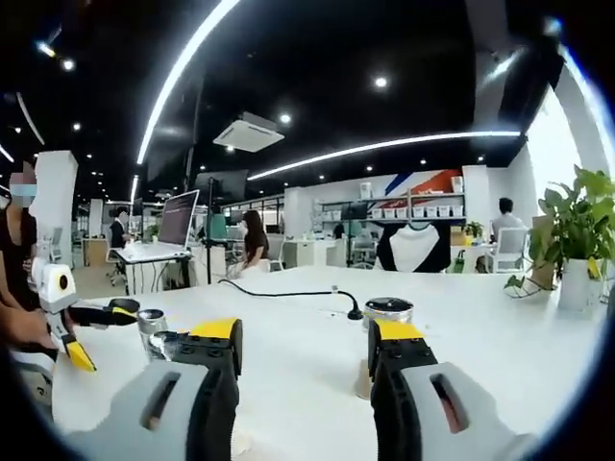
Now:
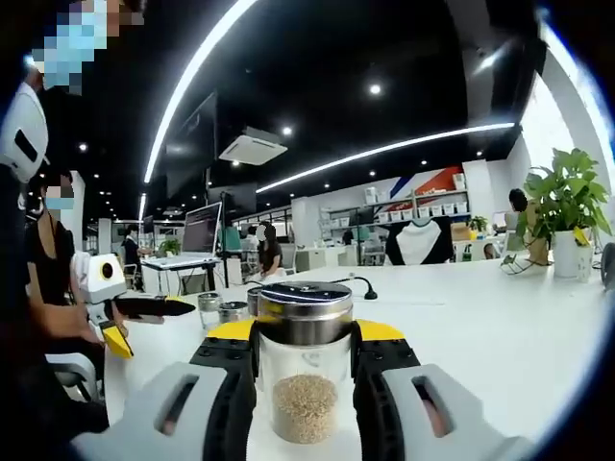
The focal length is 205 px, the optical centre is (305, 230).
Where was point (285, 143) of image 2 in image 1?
[283, 131]
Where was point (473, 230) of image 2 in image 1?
[468, 235]
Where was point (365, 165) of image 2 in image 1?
[362, 160]
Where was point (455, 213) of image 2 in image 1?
[451, 216]
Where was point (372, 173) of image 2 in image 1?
[369, 168]
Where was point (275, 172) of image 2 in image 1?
[269, 160]
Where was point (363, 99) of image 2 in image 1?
[366, 92]
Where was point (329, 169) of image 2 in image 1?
[324, 161]
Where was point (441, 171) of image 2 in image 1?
[440, 172]
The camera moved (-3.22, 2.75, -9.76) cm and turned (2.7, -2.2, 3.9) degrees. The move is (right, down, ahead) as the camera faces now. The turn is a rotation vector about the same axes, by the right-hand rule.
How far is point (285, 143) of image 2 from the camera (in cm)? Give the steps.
Same point in image 1: (283, 131)
Lens distortion: too large to triangulate
Depth ≈ 377.3 cm
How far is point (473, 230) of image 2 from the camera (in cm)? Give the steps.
Same point in image 1: (468, 235)
Lens distortion: too large to triangulate
Depth ≈ 218.9 cm
